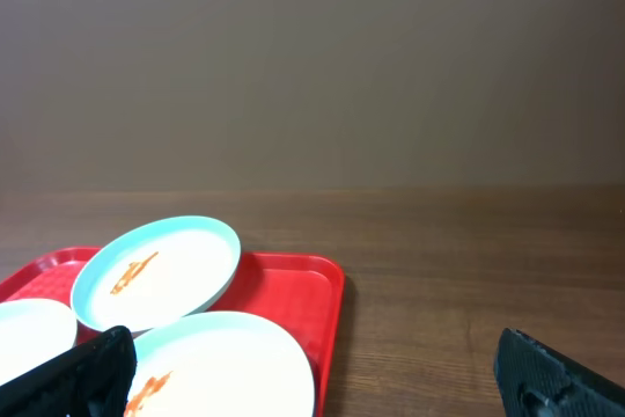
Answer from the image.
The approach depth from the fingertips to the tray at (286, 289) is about 262mm.
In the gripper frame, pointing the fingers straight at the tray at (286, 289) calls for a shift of 33mm to the left and 179mm down.
